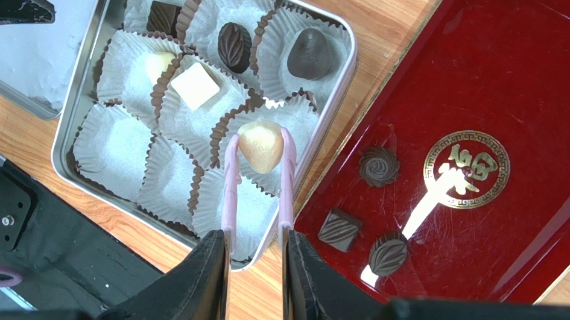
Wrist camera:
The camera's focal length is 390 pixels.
How about the round dark chocolate near (380, 165), does it exceed 0.01 metres across?
1. No 2. Yes
2.
How far is the paper cup near (112, 142) from me, looking through this camera?
1. 0.09 metres 2. 0.17 metres 3. 0.67 metres 4. 0.34 metres
4.
How far is the red tray from me, looking through this camera?
1. 0.26 metres 2. 0.40 metres
1.
Please report the distance between the lens and the round dark chocolate near (380, 165).
1. 0.59 metres 2. 0.40 metres 3. 0.27 metres
3.
